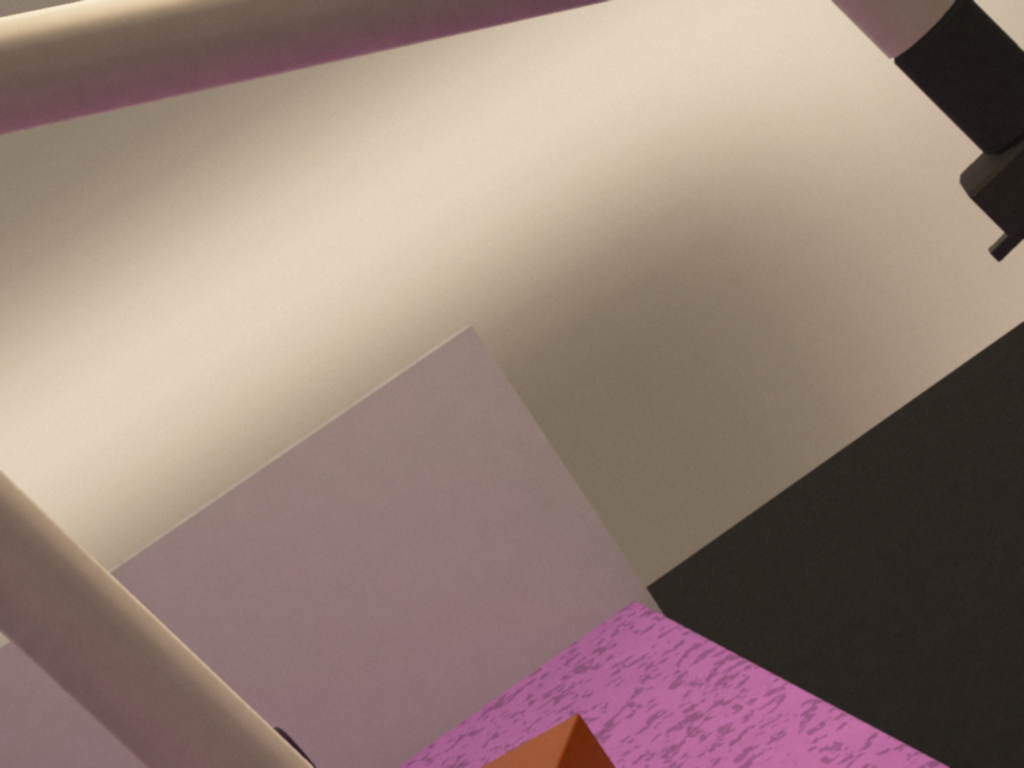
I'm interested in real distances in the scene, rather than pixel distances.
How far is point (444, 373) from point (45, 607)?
870 millimetres

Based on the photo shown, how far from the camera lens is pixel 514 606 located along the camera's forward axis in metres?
1.862

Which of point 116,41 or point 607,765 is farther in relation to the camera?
point 607,765

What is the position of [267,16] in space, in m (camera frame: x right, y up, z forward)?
(-0.091, 0.137, 1.048)

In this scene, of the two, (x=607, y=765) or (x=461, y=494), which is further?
(x=461, y=494)

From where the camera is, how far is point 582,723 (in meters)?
1.378

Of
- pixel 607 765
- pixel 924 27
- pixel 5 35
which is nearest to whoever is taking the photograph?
pixel 5 35

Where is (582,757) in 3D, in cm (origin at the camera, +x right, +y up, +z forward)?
(3.4, -18.0, 135.4)

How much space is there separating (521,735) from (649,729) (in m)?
0.169

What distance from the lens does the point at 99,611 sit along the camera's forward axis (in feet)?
3.268

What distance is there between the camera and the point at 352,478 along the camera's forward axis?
183.8cm

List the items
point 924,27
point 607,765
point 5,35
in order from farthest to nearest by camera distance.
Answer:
1. point 607,765
2. point 924,27
3. point 5,35

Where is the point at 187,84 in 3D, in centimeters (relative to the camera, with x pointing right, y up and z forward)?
(-12.1, 11.1, 104.5)

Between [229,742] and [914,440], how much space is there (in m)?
4.645

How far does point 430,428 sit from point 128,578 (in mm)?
219

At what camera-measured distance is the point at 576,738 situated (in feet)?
4.463

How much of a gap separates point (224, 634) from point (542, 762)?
528 mm

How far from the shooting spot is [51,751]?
181.1 cm

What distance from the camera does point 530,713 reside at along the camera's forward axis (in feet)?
5.822

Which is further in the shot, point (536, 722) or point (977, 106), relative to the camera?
point (536, 722)

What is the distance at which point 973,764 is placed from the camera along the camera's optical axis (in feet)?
12.521

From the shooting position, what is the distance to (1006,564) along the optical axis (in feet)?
14.803
